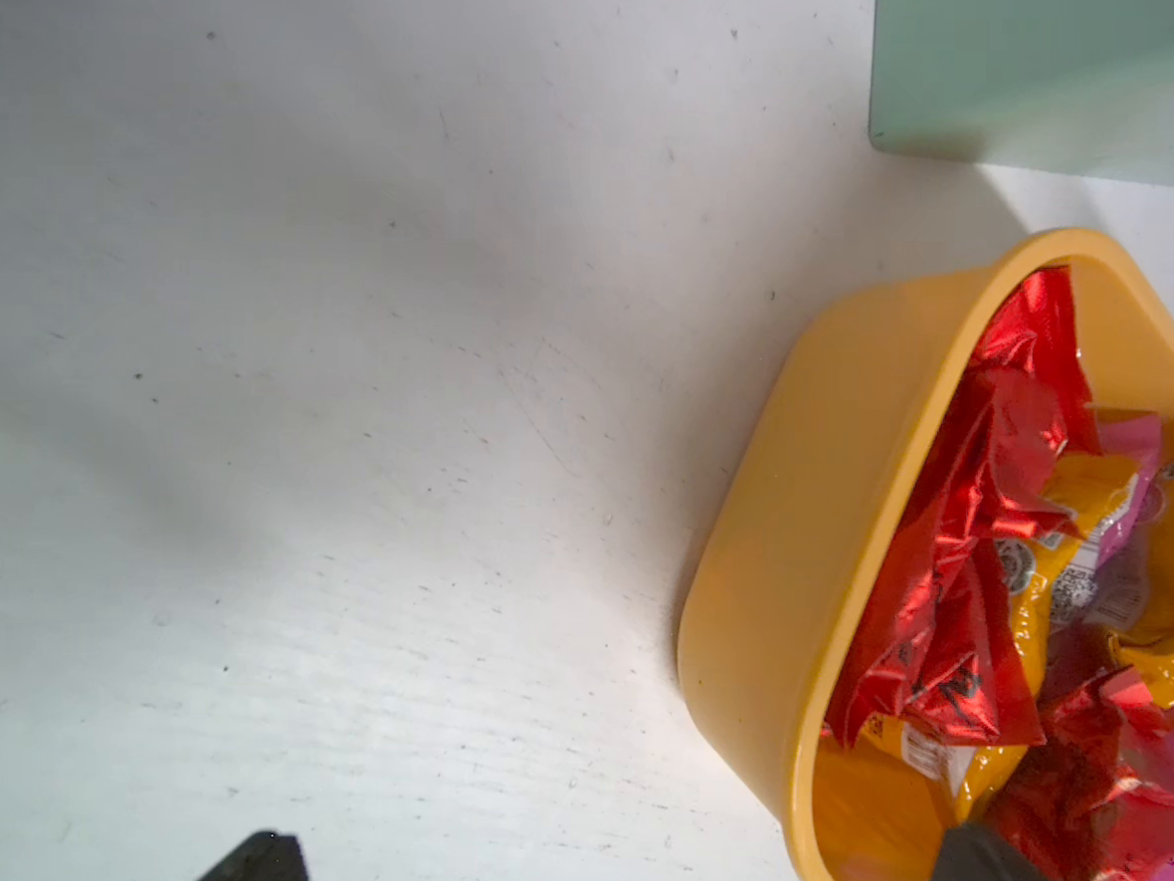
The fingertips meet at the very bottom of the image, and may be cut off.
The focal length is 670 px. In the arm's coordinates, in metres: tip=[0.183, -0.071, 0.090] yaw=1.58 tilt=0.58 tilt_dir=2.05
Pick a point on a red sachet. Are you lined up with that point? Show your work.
Red sachet: at (924, 622)
Where the gripper would land: (459, 635)
Gap right in the picture ≈ 0.075 m
Gap up in the picture ≈ 0.013 m
Picture right, in the arm's axes = (cos(yaw), sin(yaw)) = (cos(1.58), sin(1.58)) = (-0.009, 1.000)
Picture up, in the arm's axes = (-sin(yaw), cos(yaw)) = (-1.000, -0.009)
Move = gap right × picture right + gap up × picture up = 0.075 × (-0.009, 1.000) + 0.013 × (-1.000, -0.009) = (-0.014, 0.075) m
Target = tip + move = (0.183, -0.071) + (-0.014, 0.075) = (0.169, 0.004) m
Distance to move = √((-0.014)² + 0.075²) = 0.076 m
Lined up (within 0.02 m)? 0.076 ≥ 0.02, so no
